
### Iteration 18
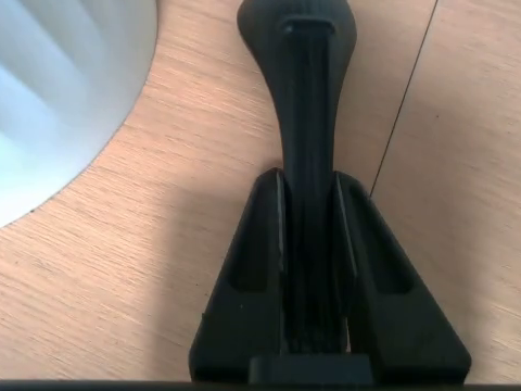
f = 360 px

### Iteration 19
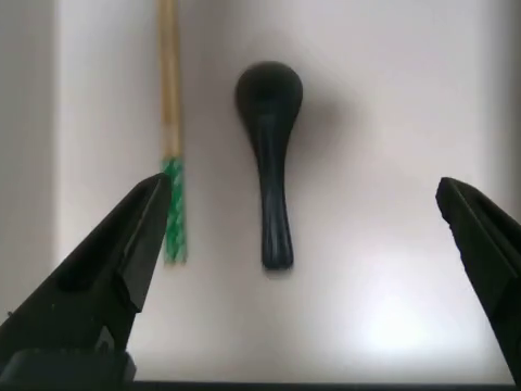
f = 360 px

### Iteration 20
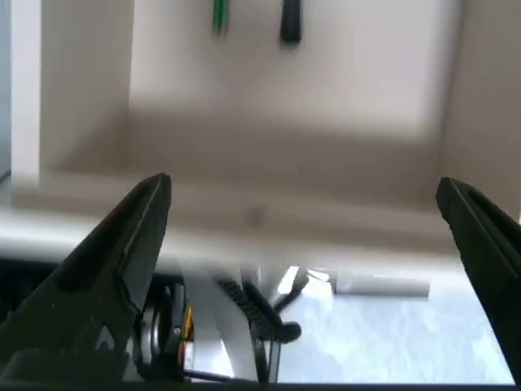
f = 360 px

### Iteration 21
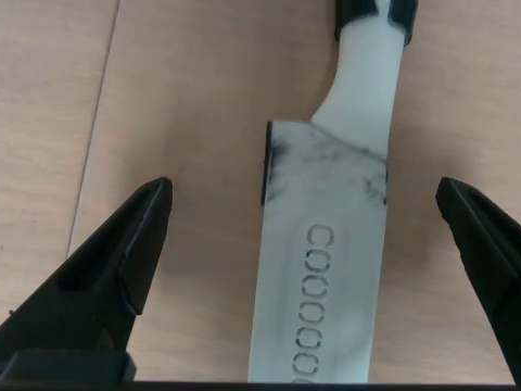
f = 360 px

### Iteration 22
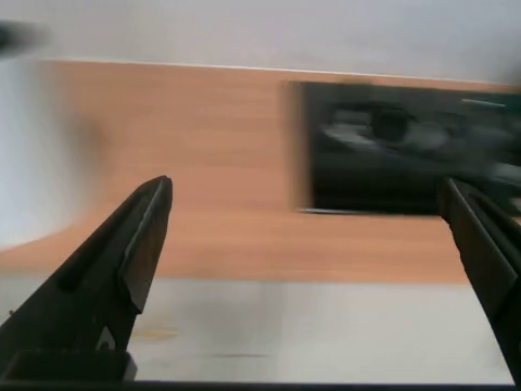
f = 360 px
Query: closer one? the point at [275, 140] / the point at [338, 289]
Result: point at [338, 289]
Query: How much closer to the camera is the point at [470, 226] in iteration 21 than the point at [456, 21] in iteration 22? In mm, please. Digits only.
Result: 651
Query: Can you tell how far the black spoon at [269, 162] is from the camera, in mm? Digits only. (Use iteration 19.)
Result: 238
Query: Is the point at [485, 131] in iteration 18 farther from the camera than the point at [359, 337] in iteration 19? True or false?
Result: false
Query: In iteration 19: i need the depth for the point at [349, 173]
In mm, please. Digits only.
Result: 254
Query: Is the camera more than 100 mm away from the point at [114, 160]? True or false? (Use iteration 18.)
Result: true
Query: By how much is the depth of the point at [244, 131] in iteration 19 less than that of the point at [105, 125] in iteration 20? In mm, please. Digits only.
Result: 74
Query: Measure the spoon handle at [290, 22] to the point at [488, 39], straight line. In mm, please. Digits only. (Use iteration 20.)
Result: 183
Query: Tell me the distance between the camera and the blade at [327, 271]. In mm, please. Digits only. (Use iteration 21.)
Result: 118
